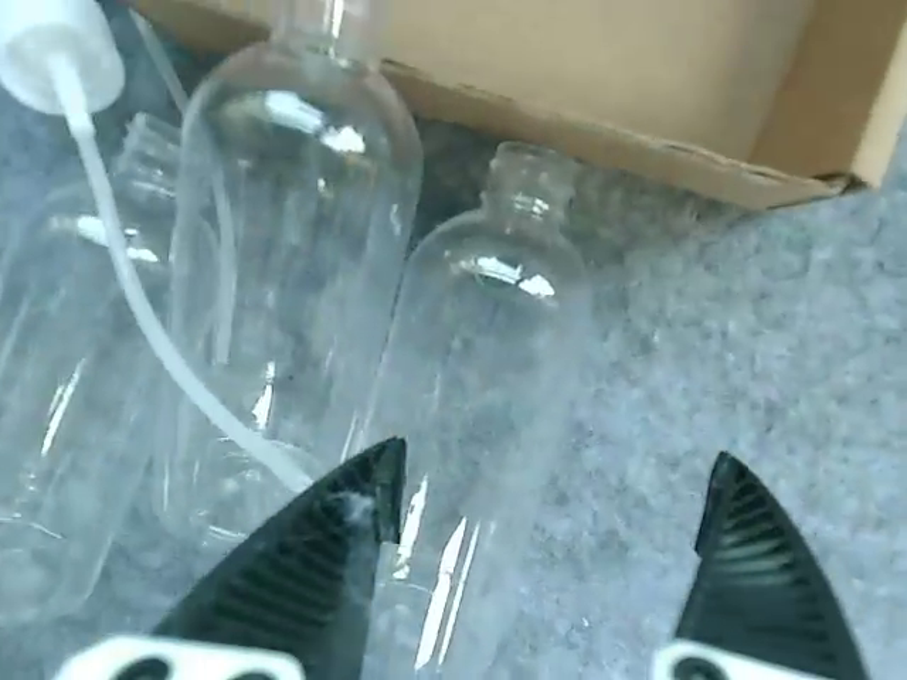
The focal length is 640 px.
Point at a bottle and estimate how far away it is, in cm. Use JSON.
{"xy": [476, 378], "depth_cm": 15.9}
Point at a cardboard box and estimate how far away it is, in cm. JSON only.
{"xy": [744, 102], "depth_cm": 15.0}
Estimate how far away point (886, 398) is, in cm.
15.5
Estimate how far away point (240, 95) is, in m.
0.108
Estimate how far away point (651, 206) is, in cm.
15.4
